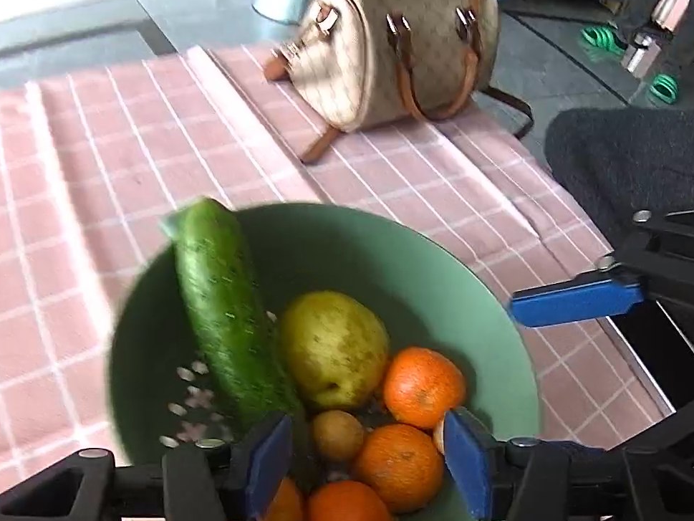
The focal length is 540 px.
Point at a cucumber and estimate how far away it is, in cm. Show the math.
Location: (228, 316)
Edges: (205, 362), (275, 337)
Span in the image = √((275 - 205)² + (362 - 337)²) = 74 px
Actual span ≈ 3.3 cm
Depth = focal length × actual span / span in the image = 540 × 3.3 / 74 = 24.1 cm
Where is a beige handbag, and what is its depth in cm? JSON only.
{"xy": [400, 44], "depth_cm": 41.0}
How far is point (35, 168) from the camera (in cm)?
33.8
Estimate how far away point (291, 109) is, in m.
0.460
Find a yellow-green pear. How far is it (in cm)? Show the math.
Location: (332, 349)
Edges: (335, 291), (335, 410)
Span in the image = 410 - 291 = 119 px
Actual span ≈ 5.9 cm
Depth = focal length × actual span / span in the image = 540 × 5.9 / 119 = 26.8 cm
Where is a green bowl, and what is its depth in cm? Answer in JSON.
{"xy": [478, 308], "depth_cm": 27.7}
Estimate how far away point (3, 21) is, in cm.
111.2
